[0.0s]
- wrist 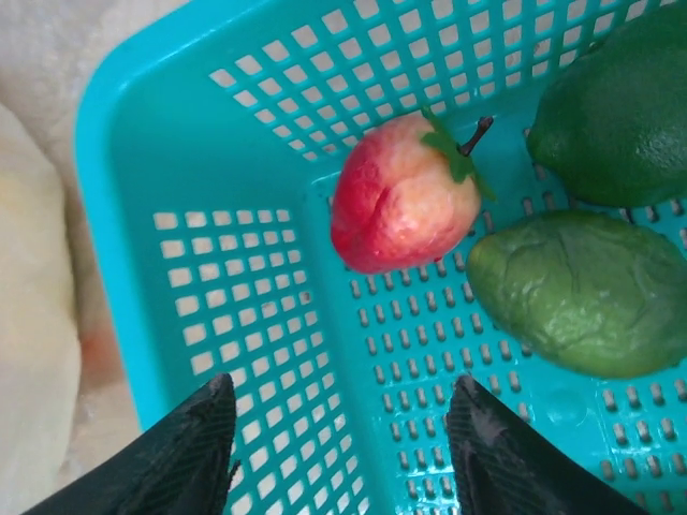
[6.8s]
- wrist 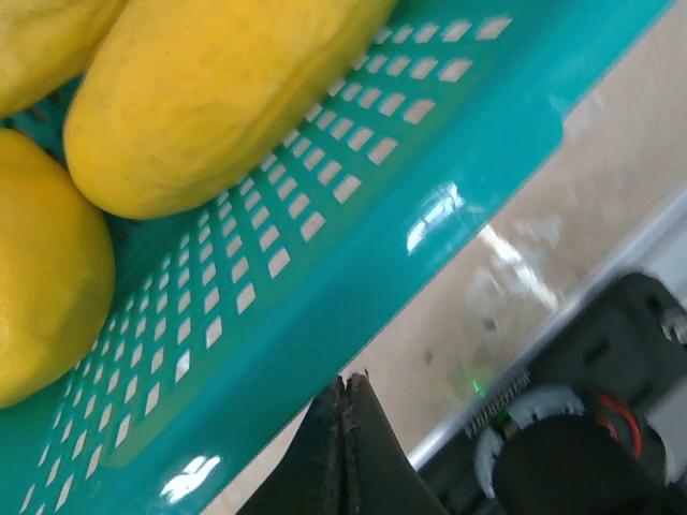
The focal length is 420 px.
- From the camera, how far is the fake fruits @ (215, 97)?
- ~100 millimeters.
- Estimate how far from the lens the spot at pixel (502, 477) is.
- ~191 millimeters.
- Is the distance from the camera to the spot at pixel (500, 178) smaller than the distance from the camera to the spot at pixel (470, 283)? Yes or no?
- Yes.
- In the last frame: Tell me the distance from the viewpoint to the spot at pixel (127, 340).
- ~126 millimeters.
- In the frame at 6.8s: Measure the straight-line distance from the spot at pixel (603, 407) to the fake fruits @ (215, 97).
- ~217 millimeters.
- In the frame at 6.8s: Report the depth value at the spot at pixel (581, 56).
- ~66 millimeters.
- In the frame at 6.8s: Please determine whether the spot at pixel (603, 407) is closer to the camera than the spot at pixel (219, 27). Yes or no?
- No.
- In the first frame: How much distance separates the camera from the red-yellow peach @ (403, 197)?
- ~159 millimeters.
